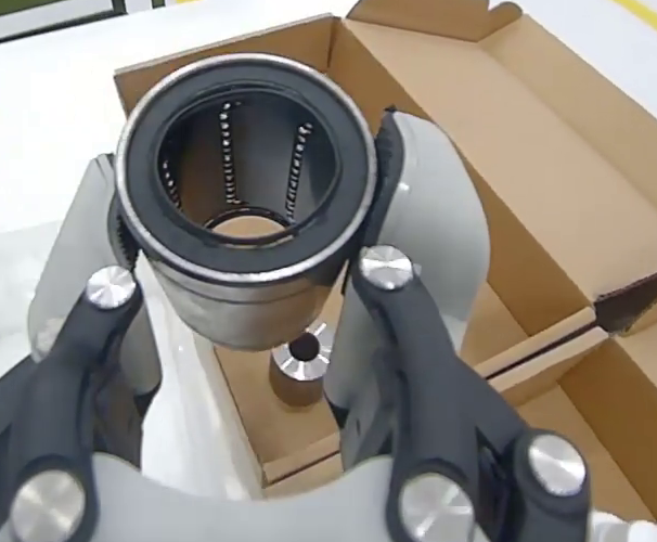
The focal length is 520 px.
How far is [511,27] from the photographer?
555mm

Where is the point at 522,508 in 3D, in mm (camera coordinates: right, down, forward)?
(24, 29, 75)

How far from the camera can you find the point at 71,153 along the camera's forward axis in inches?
16.83

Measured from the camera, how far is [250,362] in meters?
0.356

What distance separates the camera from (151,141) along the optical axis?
10.3 cm

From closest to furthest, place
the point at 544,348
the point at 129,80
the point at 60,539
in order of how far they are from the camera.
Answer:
the point at 60,539 → the point at 544,348 → the point at 129,80

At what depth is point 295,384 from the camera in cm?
31.4

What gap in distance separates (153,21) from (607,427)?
0.545 metres

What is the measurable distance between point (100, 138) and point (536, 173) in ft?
1.204

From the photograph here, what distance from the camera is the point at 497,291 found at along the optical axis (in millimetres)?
396

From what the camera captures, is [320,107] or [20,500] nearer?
[20,500]

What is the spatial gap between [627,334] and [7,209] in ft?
1.453

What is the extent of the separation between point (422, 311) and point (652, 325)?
302mm

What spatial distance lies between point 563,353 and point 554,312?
0.049m

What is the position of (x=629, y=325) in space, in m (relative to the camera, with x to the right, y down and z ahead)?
(0.164, 0.029, 0.314)

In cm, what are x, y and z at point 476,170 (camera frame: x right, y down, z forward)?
(10.0, -6.9, 36.4)

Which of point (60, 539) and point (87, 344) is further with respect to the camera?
point (87, 344)

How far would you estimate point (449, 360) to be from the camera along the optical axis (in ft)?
0.272

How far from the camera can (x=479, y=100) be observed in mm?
447

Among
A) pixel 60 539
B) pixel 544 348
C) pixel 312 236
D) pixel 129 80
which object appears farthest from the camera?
pixel 129 80

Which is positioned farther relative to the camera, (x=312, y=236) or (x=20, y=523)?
(x=312, y=236)

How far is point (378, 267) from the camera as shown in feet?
0.309

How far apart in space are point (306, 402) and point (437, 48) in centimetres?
35.2
